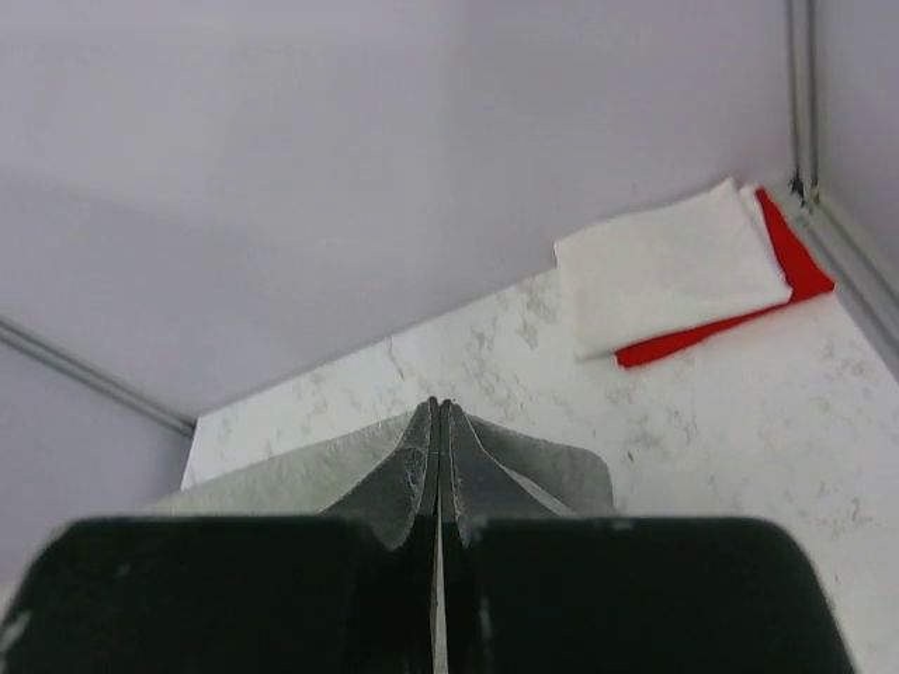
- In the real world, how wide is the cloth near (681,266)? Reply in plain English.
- Around 10.1 inches, I'd say.
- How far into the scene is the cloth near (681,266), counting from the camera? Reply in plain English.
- About 27.6 inches.
